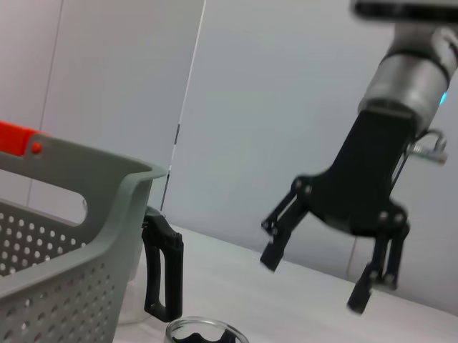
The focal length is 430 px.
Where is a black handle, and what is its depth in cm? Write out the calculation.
Location: (159, 236)
Endpoints: (161, 215), (165, 322)
Apparent size = sqrt((165 - 161)^2 + (322 - 215)^2) = 107 px
Real size: about 11.0 cm
Depth = focal length * real size / apparent size = 430 * 11.0 / 107 = 44.2 cm
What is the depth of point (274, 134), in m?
0.84
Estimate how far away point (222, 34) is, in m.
0.85
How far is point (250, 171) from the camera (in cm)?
85.9
